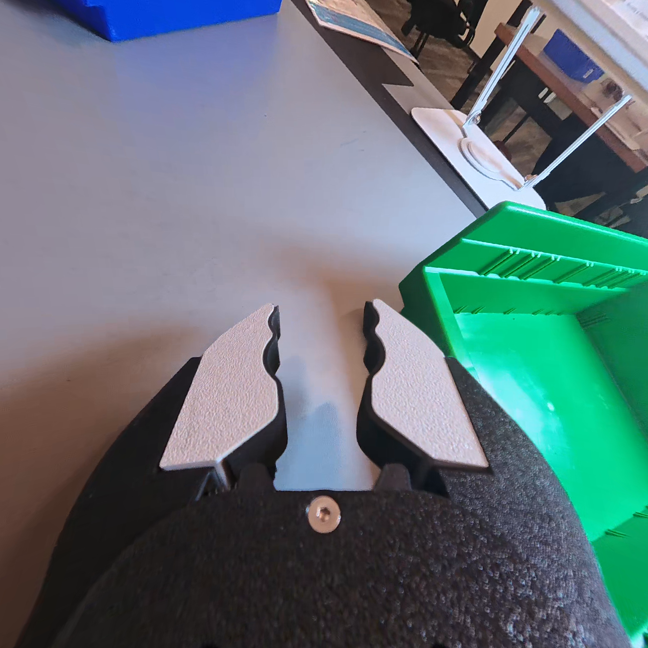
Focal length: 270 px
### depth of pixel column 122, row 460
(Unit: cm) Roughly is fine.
6 centimeters

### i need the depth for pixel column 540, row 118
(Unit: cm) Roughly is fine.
123 centimeters

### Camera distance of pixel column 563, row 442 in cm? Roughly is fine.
23 centimeters

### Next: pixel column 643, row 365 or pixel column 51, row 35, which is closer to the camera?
pixel column 51, row 35

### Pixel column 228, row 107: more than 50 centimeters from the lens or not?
nope

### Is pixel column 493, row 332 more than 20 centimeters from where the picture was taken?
yep

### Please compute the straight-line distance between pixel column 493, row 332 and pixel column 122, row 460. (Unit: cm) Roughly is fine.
28 centimeters

